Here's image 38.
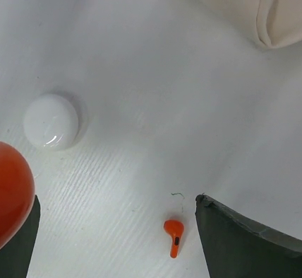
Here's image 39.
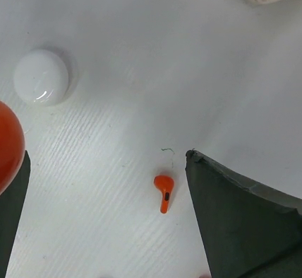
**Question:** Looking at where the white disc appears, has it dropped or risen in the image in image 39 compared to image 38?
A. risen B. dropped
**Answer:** A

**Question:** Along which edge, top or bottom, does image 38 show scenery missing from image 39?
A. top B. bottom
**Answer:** A

